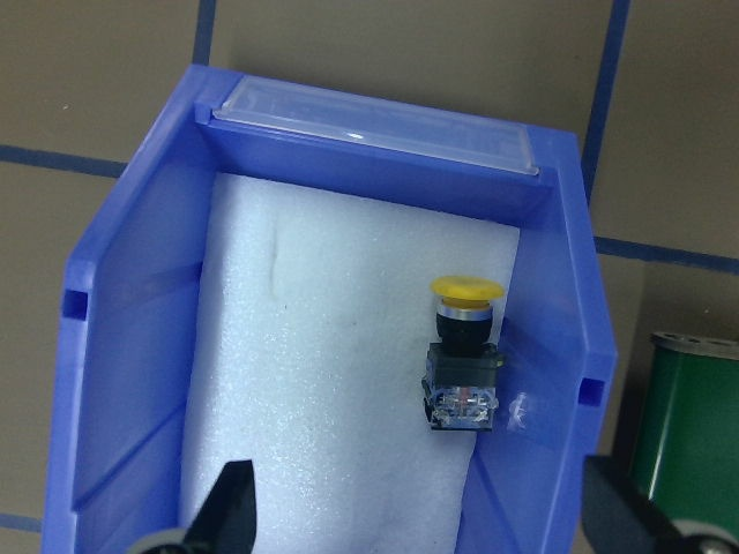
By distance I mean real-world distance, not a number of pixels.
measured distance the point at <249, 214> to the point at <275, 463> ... 14.5 cm.
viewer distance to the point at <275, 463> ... 31.1 cm.
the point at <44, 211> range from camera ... 32.3 cm.
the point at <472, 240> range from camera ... 29.6 cm.
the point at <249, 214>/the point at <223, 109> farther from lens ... The point at <249, 214>.
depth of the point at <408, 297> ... 30.0 cm.
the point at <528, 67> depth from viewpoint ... 31.1 cm.
